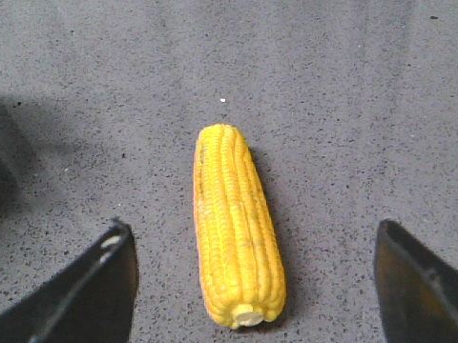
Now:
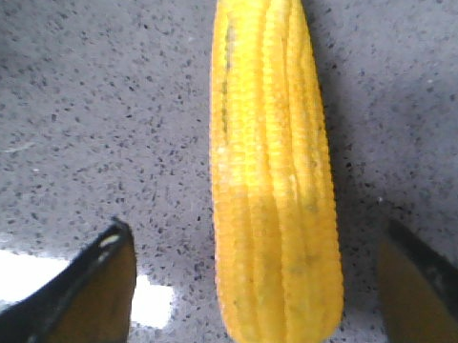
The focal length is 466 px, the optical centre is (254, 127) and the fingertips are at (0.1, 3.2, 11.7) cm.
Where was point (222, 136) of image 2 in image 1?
[200, 195]
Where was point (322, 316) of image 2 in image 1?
[267, 272]
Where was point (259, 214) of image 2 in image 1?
[222, 221]
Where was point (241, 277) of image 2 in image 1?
[214, 258]
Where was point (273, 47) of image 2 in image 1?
[226, 150]
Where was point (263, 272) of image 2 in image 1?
[226, 249]
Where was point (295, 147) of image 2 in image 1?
[242, 191]
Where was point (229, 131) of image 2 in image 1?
[203, 190]
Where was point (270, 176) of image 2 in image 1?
[228, 204]
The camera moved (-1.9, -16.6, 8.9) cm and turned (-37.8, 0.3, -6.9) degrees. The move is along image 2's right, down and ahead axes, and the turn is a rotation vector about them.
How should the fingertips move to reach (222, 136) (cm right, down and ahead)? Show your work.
Match in image 1: (200, 195)
Lens distortion: small
Corrected for the turn = (200, 195) rotated by (37.8, -0.3, 6.9) degrees = (202, -145)
Disparity in y = -145 − 136 = -281 px
Pixels from centre = -145 − 127 = -272 px
Depth = (focal length × move down − pixels from centre × move ahead) ÷ disparity = (466 × (-16.6) − (-272) × 8.9) ÷ (-281) = (-7735.6 − (-2420.8)) ÷ (-281) = -5314.8 ÷ (-281) = 18.9 cm
Right of the camera = (x − centre x) × depth ÷ focal length = (222 − 254) × 18.9 ÷ 466 = -1.3 cm
Down from the camera = (y − centre y) × depth ÷ focal length = (136 − 127) × 18.9 ÷ 466 = 0.4 cm
Offset = (right, down, depth) − fingertips = (-1.3, 0.4, 18.9) − (0.1, 3.2, 11.7) = (-1.4, -2.8, 7.2) cm
Between the fingers? no
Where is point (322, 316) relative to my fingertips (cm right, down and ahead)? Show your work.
Match in image 1: (267, 272)
Lens distortion: small
Corrected for the turn = (267, 272) rotated by (37.8, -0.3, 6.9) degrees = (266, -46)
Disparity in y = -46 − 316 = -362 px
Pixels from centre = -46 − 127 = -173 px
Depth = (focal length × move down − pixels from centre × move ahead) ÷ disparity = (466 × (-16.6) − (-173) × 8.9) ÷ (-362) = (-7735.6 − (-1539.7)) ÷ (-362) = -6195.9 ÷ (-362) = 17.1 cm
Right of the camera = (x − centre x) × depth ÷ focal length = (322 − 254) × 17.1 ÷ 466 = 2.5 cm
Down from the camera = (y − centre y) × depth ÷ focal length = (316 − 127) × 17.1 ÷ 466 = 6.9 cm
Offset = (right, down, depth) − fingertips = (2.5, 6.9, 17.1) − (0.1, 3.2, 11.7) = (2.4, 3.7, 5.4) cm
Between the fingers? no
